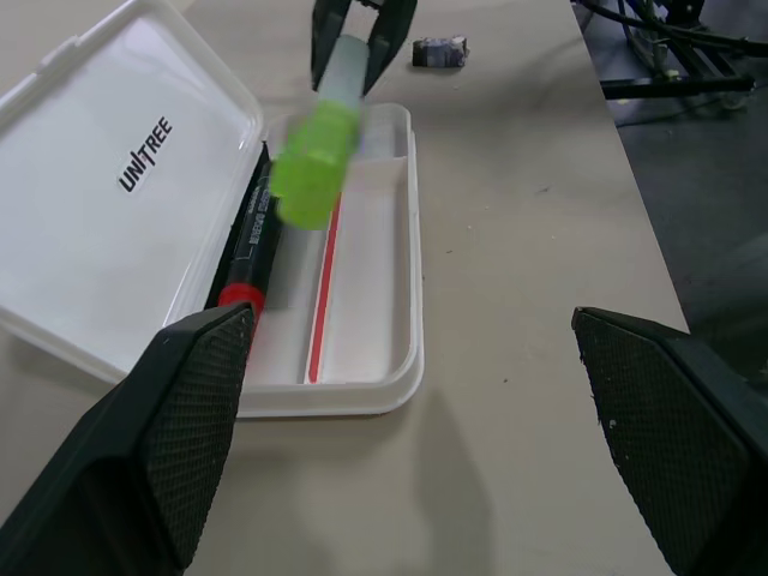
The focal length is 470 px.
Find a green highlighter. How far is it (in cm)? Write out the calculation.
Pixel: (310, 167)
Opposite edges: (302, 124), (357, 142)
Apparent size = √((357 - 302)² + (142 - 124)²) = 58 px
True size ≈ 1.8 cm
Depth = focal length × true size / apparent size = 470 × 1.8 / 58 = 14.6 cm
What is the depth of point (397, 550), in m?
0.14
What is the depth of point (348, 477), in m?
0.16
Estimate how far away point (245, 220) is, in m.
0.22
